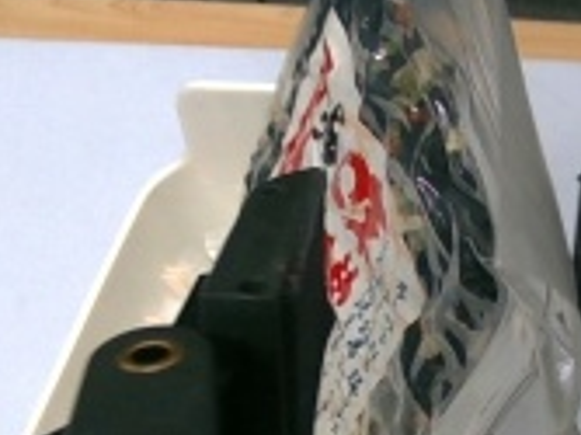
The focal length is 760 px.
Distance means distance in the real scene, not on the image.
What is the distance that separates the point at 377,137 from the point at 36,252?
252 millimetres

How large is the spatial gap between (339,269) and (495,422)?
7.5 centimetres

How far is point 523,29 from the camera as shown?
427 mm

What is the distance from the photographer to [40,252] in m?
0.379

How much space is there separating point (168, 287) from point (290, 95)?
132mm

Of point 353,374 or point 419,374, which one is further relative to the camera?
point 353,374

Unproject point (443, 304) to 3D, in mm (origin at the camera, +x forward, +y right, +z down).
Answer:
(142, 29, 16)

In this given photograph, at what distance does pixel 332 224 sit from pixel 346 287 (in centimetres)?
1.8

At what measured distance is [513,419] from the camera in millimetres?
124

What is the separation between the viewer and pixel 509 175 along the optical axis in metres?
0.106

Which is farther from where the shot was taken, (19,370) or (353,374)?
(19,370)

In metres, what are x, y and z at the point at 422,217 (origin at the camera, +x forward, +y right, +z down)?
(0.150, 0.027, 0.000)

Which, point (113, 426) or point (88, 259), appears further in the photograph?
point (88, 259)

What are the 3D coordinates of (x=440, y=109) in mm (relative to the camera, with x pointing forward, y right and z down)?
(146, 30, -21)

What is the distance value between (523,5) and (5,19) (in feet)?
3.444

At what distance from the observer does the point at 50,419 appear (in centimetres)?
27.3

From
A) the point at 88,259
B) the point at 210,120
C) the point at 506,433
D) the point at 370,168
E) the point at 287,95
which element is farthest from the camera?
the point at 88,259

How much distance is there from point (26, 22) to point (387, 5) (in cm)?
41.0

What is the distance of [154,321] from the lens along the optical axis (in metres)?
0.326

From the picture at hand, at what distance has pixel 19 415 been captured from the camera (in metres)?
0.331

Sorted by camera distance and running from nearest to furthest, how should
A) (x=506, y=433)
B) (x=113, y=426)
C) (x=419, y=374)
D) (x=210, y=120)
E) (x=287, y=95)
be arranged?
(x=113, y=426)
(x=506, y=433)
(x=419, y=374)
(x=287, y=95)
(x=210, y=120)

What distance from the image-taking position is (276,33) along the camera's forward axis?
18.32 inches

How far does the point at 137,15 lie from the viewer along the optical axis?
0.503 m
